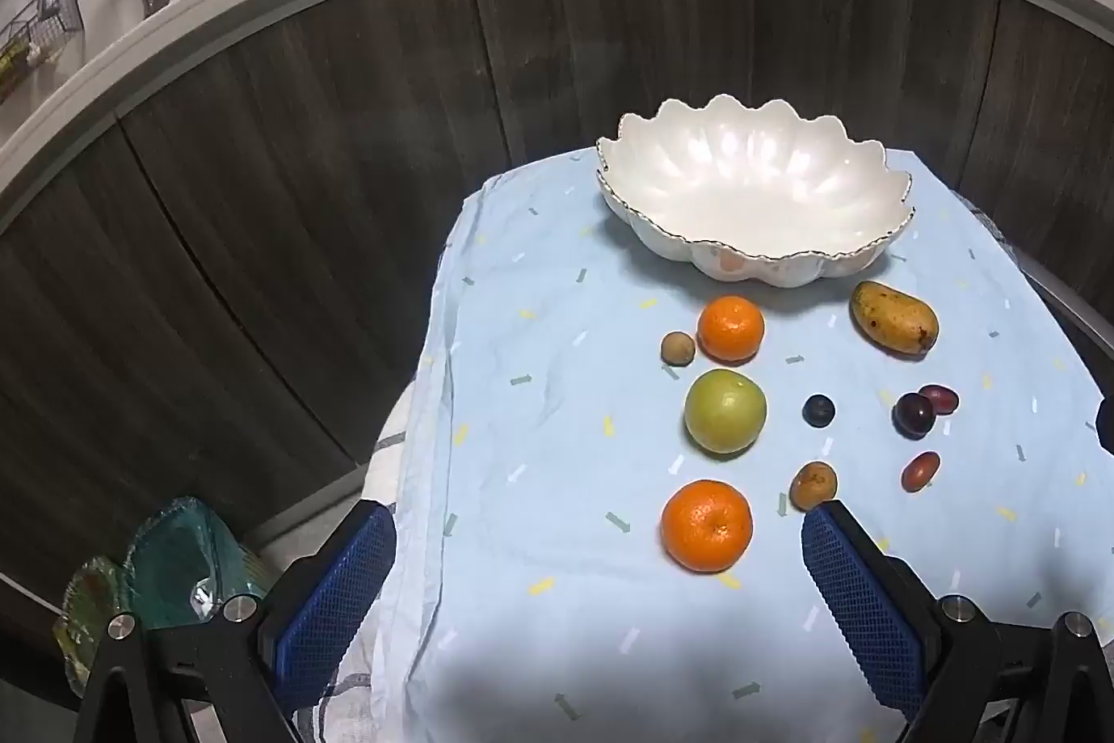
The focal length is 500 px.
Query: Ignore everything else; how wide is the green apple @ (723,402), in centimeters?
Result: 4.6 cm
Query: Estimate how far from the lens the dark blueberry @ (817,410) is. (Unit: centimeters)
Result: 28.9 cm
